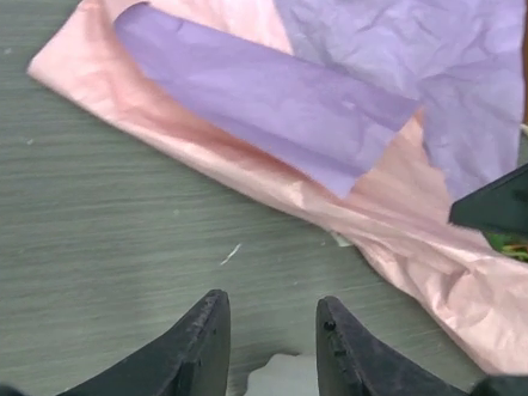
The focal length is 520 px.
Input: What is the length of the purple paper at 321,120 at its widest or tallest, whichever is longer in inches?
Output: 8.2
